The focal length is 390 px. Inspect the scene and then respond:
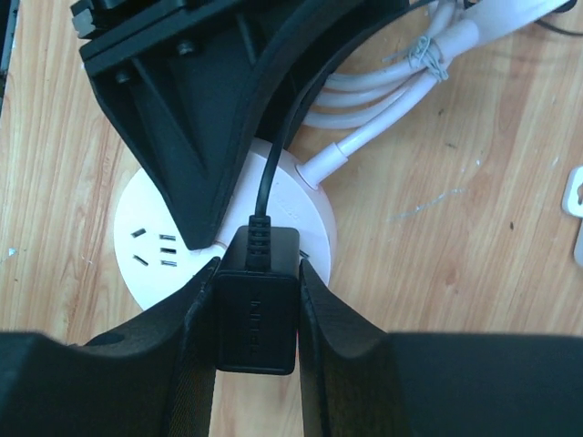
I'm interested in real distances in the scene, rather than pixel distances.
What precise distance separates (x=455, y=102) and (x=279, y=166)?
11.4cm

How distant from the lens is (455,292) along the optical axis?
0.220m

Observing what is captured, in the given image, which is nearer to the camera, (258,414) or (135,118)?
(135,118)

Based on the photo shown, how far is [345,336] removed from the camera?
77 mm

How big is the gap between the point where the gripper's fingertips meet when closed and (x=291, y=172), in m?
0.040

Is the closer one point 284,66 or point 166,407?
point 166,407

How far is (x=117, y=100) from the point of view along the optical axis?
13.9 cm

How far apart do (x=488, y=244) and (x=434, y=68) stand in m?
0.107

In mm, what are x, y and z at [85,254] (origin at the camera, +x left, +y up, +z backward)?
(116, -20, -214)

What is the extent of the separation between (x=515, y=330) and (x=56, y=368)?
0.242 meters

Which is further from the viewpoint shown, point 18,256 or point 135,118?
point 18,256

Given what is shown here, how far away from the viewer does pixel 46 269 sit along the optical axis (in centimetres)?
21.5

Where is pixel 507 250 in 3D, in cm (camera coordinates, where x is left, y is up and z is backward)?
(-11.8, -1.8, -21.8)

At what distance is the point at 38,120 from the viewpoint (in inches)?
8.09

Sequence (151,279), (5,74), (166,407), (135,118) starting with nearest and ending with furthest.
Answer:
(166,407) → (135,118) → (151,279) → (5,74)

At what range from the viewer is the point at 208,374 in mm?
102

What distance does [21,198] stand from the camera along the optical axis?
21.0cm

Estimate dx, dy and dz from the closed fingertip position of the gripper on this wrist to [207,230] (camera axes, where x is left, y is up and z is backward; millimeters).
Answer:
(22, 14, -8)

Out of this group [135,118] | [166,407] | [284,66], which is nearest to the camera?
[166,407]

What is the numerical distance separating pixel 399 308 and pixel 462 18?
0.474 feet

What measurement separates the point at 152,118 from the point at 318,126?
0.276 feet

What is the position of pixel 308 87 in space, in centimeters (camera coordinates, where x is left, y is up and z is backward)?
(-0.7, 5.3, -16.0)

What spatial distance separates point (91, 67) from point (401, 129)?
0.491 feet

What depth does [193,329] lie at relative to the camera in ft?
0.277

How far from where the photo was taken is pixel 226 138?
0.449ft

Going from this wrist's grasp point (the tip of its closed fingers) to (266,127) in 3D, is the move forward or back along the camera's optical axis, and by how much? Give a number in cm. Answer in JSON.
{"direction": "forward", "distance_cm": 2.1}

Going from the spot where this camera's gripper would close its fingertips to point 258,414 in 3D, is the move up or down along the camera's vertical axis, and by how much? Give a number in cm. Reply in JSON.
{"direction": "down", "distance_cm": 9.5}
